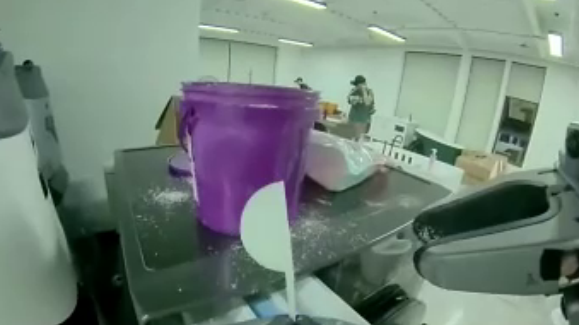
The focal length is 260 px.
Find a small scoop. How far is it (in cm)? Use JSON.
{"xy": [269, 230], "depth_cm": 12.8}
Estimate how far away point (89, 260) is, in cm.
116.1
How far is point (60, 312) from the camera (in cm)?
29.8
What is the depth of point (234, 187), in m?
0.27
